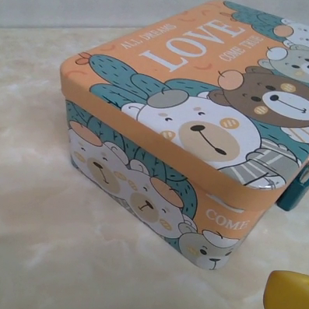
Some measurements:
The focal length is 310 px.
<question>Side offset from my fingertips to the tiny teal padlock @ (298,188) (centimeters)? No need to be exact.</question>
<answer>11 centimeters to the right</answer>
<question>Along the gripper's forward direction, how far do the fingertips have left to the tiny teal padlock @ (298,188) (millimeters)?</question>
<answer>91 millimeters</answer>
